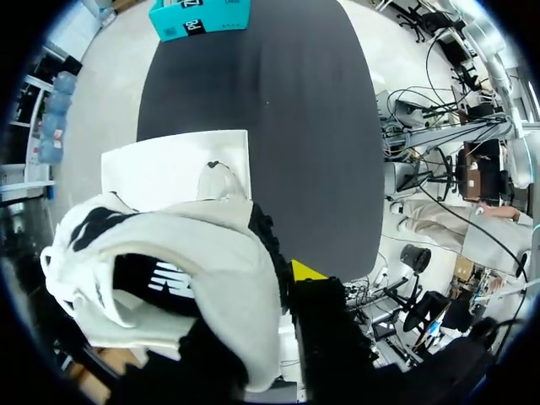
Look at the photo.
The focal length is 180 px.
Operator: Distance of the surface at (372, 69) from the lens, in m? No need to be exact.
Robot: Around 1.20 metres
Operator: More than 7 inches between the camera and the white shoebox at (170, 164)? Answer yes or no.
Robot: Yes
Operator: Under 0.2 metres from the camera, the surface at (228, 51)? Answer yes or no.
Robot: No
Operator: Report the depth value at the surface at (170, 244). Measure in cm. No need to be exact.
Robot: Around 7 centimetres
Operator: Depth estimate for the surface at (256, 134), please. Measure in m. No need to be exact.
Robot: Around 0.40 metres
